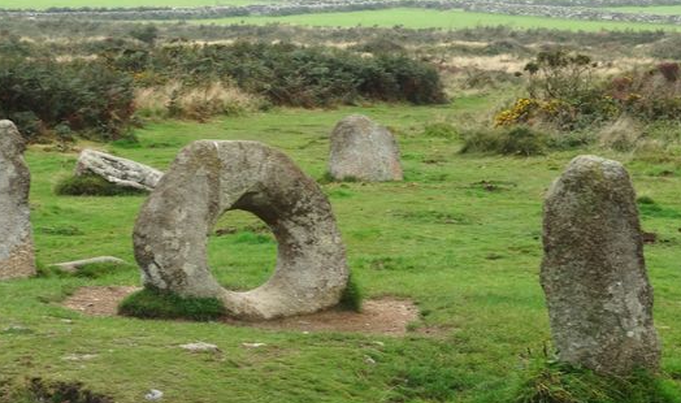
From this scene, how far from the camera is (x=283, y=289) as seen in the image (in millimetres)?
16133

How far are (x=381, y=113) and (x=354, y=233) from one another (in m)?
25.4

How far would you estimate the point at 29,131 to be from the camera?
34.0 metres

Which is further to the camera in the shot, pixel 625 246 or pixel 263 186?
pixel 263 186

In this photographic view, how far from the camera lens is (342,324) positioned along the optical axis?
15.7 m

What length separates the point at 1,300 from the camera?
1535 centimetres

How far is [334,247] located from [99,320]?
337 centimetres

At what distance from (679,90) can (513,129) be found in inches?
360

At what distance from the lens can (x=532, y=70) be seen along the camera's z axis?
1635 inches

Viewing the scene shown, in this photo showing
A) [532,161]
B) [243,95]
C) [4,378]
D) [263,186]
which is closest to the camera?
[4,378]

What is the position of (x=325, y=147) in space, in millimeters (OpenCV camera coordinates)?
(-419, -1511, 35968)

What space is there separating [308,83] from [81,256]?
2936 cm

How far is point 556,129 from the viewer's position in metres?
35.8

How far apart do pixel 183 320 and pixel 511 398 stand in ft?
14.4

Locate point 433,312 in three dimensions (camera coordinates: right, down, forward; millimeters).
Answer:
(1167, 1396, 16136)

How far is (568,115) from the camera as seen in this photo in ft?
121

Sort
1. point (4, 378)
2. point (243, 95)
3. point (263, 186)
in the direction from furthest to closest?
point (243, 95) → point (263, 186) → point (4, 378)

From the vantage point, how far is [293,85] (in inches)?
1875

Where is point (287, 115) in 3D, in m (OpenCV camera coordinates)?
(-1.84, -3.01, 44.77)

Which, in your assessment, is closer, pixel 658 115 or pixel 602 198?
pixel 602 198

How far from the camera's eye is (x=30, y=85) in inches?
1392

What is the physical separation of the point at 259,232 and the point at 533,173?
996 cm

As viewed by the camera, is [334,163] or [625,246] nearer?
[625,246]
